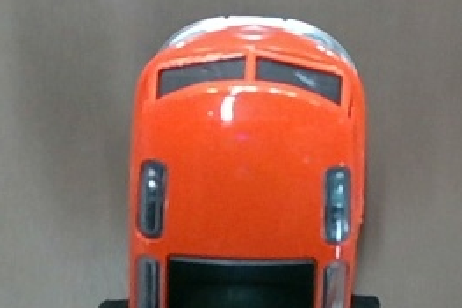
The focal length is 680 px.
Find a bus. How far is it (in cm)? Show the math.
Pixel: (248, 102)
Endpoints: (130, 253), (355, 253)
Size in the image = 355 - 130 = 225 px
True size: about 4.1 cm
Depth = focal length * true size / size in the image = 680 * 4.1 / 225 = 12.4 cm
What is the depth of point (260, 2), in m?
0.172
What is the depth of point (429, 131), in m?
0.177
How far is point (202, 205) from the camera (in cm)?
12.1
